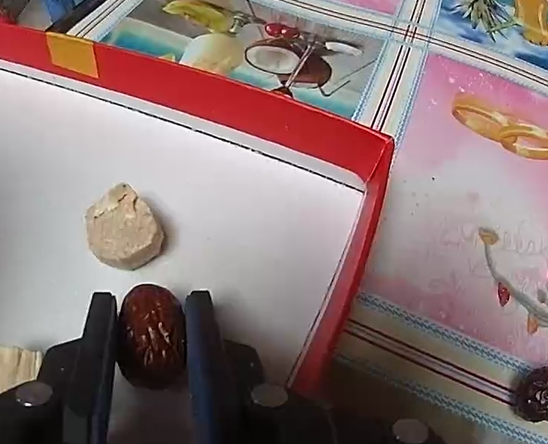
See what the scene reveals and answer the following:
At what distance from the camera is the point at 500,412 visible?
0.404 ft

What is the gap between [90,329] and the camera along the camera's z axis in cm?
9.7

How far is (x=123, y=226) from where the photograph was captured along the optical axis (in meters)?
0.130

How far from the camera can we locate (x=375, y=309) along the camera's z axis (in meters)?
0.142

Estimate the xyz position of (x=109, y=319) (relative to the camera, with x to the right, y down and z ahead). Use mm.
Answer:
(-38, 23, 102)

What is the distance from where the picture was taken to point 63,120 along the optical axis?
166 mm

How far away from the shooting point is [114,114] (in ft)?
0.554

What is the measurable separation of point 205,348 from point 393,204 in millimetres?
93

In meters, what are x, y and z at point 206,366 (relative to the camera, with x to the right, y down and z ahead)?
(-0.013, 0.029, 0.091)

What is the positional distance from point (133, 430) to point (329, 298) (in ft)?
0.217

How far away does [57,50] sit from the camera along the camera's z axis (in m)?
0.161

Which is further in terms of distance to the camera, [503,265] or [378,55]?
[378,55]

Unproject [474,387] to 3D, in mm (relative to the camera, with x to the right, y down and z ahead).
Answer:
(65, 50, 128)

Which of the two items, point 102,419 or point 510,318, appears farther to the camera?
point 510,318

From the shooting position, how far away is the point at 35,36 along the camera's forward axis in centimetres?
15.9

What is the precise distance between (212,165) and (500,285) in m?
0.109

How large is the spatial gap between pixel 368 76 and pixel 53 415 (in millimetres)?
180

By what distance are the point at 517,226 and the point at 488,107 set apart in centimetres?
6.0

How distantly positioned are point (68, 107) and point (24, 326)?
0.093 metres

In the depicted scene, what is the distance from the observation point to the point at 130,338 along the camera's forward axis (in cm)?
11.0

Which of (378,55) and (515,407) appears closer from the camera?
(515,407)

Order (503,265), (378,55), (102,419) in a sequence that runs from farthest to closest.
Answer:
(378,55)
(503,265)
(102,419)

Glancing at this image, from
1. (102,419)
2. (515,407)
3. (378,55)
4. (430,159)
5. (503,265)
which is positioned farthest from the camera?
(378,55)
